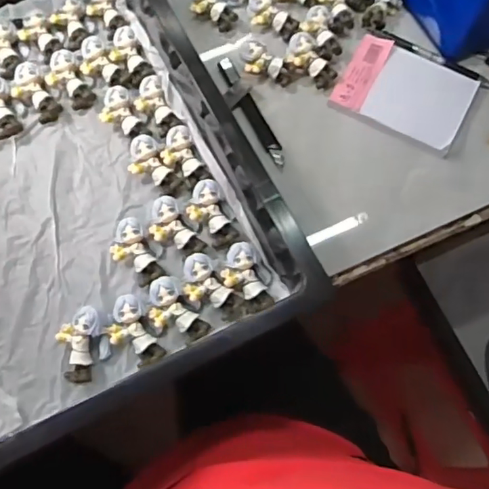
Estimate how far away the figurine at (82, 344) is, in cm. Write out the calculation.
Edge pixels: (74, 314), (91, 381)
Actual size across the line of sight ≈ 5.7 cm
Apparent size = √((91 − 74)² + (381 − 314)²) = 69 px
Focal length ≈ 510 px
Depth = focal length × actual size / apparent size = 510 × 5.7 / 69 = 42.1 cm
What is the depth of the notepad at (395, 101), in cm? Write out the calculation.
Edge pixels: (348, 64), (465, 118)
Actual size across the line of sight ≈ 13.2 cm
Apparent size = √((465 − 348)² + (118 − 64)²) = 129 px
Depth = focal length × actual size / apparent size = 510 × 13.2 / 129 = 52.2 cm
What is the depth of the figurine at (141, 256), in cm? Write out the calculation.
Edge pixels: (118, 222), (150, 283)
Actual size across the line of sight ≈ 6.1 cm
Apparent size = √((150 − 118)² + (283 − 222)²) = 69 px
Depth = focal length × actual size / apparent size = 510 × 6.1 / 69 = 45.1 cm
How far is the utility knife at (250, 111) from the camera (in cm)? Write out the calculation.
Edge pixels: (218, 62), (283, 165)
Actual size across the line of sight ≈ 12.4 cm
Apparent size = √((283 − 218)² + (165 − 62)²) = 122 px
Depth = focal length × actual size / apparent size = 510 × 12.4 / 122 = 51.8 cm
